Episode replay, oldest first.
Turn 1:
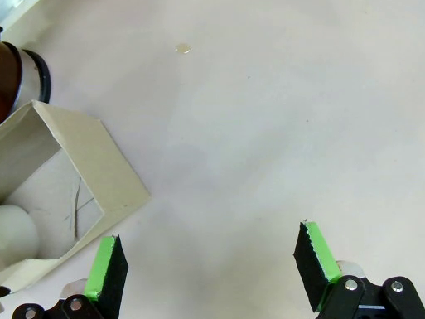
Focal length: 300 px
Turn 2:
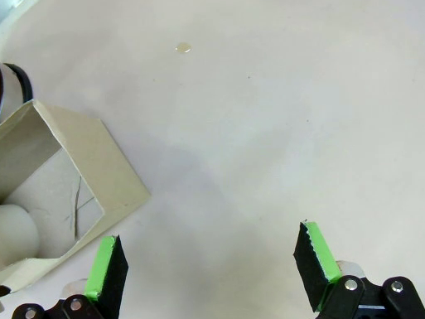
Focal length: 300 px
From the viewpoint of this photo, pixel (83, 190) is ten inches away.
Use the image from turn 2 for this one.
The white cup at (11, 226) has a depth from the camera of eight inches.
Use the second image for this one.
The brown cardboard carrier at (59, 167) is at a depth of ten inches.
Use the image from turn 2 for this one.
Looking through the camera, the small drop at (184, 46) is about ten inches away.
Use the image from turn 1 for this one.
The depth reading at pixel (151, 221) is ten inches.
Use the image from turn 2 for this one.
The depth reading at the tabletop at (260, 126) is nine inches.
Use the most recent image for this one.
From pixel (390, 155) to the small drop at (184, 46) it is eight inches.
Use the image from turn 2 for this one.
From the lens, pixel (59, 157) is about ten inches away.
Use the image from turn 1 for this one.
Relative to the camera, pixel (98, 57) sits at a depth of ten inches.
